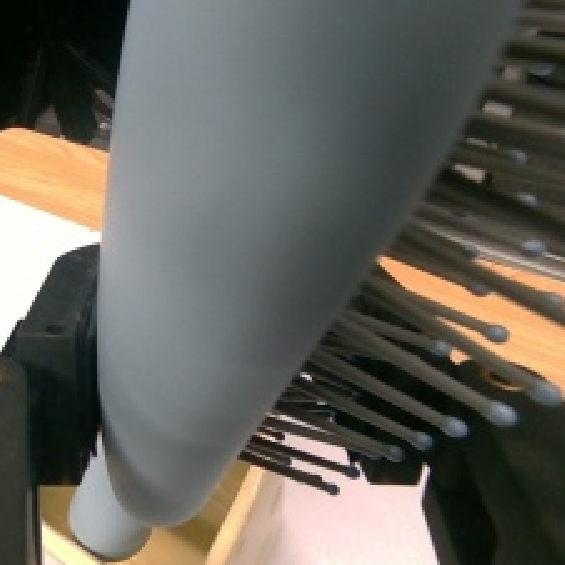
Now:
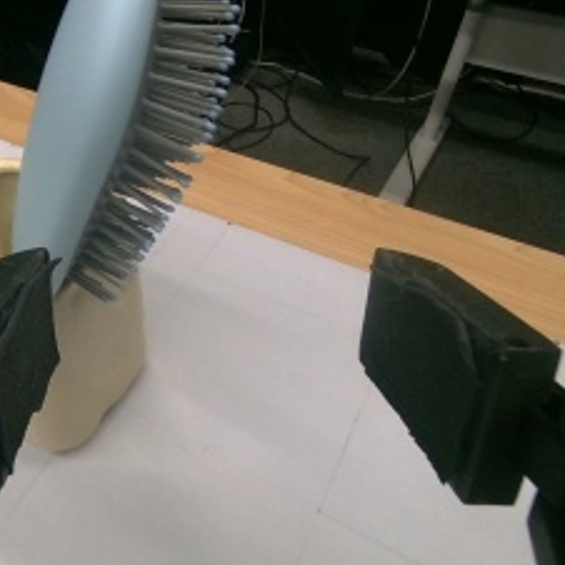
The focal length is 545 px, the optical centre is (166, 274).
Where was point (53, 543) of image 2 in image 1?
out of view
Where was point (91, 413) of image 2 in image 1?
out of view
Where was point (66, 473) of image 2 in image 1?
out of view
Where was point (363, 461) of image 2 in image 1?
out of view
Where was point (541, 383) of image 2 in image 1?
on the gripper
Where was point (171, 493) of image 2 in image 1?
out of view
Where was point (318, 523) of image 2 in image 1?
out of view
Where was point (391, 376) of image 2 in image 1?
on the gripper
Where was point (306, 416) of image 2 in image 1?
out of view
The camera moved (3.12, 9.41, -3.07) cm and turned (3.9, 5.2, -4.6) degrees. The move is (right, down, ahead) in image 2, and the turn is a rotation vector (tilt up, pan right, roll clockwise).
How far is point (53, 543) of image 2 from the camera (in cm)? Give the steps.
In image 1: out of view, so can't triangulate
Depth ~ 23.5 cm
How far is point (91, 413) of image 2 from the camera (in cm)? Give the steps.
In image 1: out of view, so can't triangulate
Depth ~ 24.9 cm
